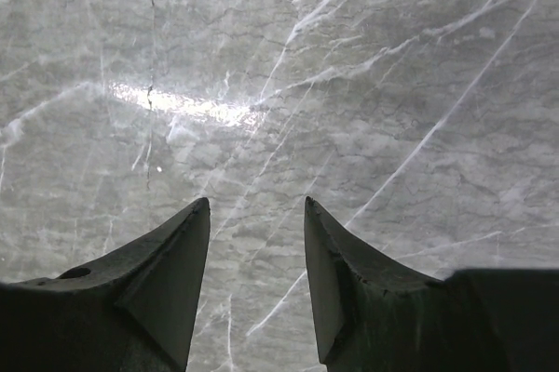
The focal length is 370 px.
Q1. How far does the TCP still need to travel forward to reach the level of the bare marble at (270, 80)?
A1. 4.3 in along the approach axis.

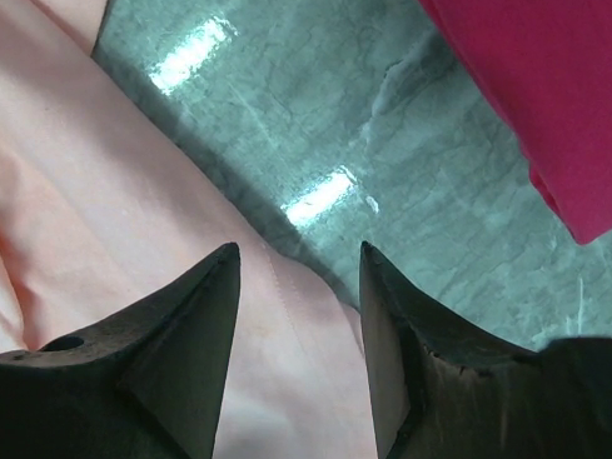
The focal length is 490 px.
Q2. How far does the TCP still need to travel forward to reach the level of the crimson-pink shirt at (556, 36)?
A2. 1.6 in along the approach axis.

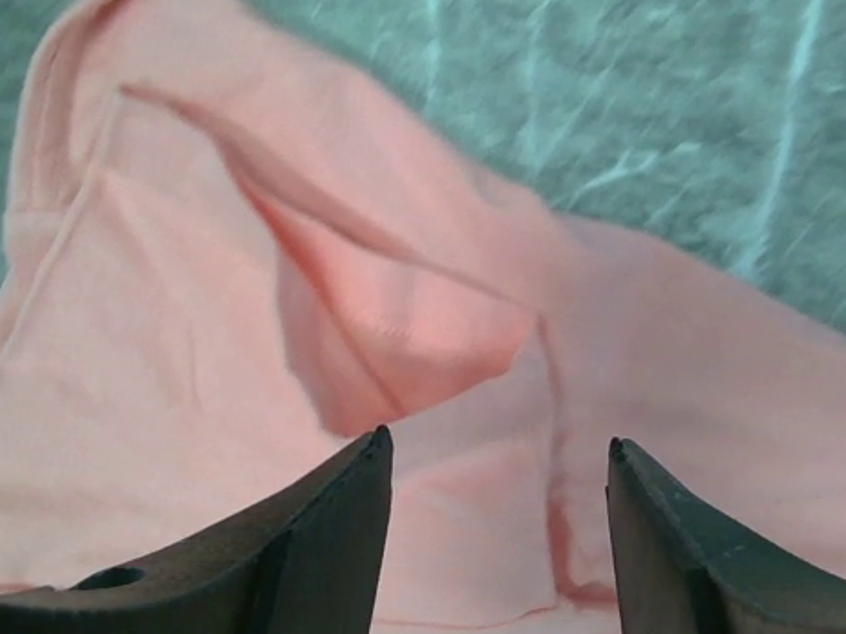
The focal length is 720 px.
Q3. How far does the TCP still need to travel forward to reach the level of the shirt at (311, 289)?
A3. 3.4 in along the approach axis.

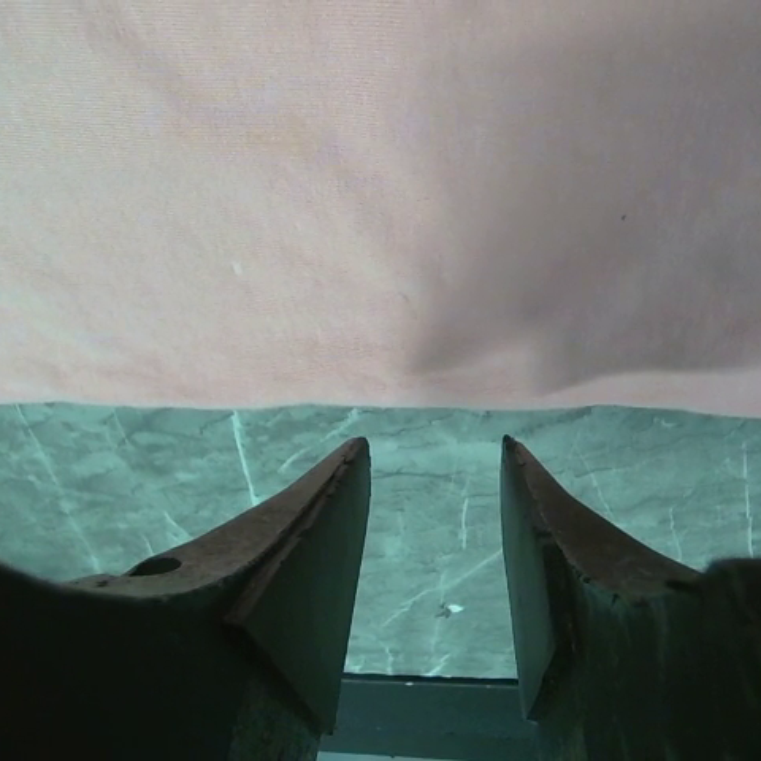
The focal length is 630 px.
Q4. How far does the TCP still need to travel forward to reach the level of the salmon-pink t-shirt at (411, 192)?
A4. 1.3 in along the approach axis.

